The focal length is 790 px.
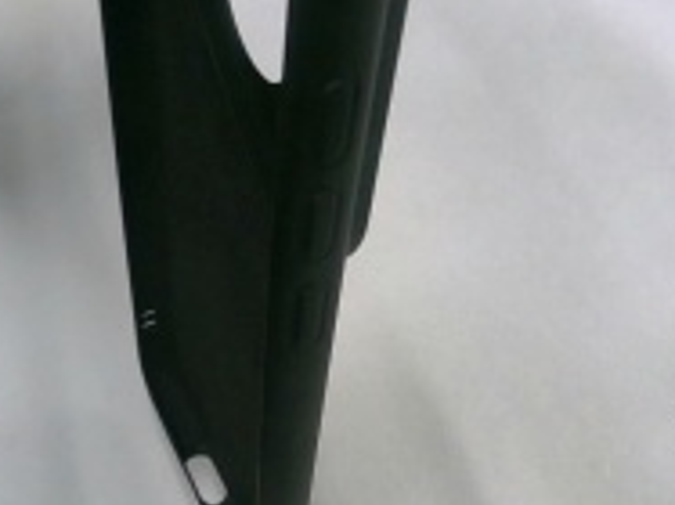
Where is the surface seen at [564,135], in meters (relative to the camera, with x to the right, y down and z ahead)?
(0.069, -0.036, 0.255)

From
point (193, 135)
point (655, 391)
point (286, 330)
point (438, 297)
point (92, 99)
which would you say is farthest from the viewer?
point (92, 99)

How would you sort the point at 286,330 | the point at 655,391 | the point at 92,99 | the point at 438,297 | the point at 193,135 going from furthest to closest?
1. the point at 92,99
2. the point at 438,297
3. the point at 655,391
4. the point at 193,135
5. the point at 286,330

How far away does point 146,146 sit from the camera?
0.153m

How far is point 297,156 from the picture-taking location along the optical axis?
0.090 m

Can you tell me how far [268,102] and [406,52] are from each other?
191 millimetres

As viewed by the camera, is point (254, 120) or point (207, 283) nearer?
point (254, 120)

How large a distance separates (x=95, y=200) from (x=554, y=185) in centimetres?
15.9

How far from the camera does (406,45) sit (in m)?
0.293

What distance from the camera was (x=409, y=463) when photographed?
0.204 m

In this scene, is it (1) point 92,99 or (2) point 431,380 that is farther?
(1) point 92,99

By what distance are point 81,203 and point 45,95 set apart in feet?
0.235

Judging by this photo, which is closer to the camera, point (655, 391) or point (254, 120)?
point (254, 120)

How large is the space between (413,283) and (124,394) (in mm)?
94

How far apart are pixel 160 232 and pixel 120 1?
48 millimetres

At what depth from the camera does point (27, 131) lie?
316 millimetres

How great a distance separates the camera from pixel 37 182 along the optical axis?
0.297 meters

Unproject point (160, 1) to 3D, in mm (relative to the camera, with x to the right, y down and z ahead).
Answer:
(-29, -40, 124)

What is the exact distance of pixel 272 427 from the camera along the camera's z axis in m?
0.121

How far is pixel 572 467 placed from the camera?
0.196 meters

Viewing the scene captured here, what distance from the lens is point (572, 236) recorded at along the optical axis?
233mm

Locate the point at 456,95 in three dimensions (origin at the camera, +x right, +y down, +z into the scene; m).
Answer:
(0.039, -0.053, 0.274)

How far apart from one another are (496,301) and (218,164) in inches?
4.87
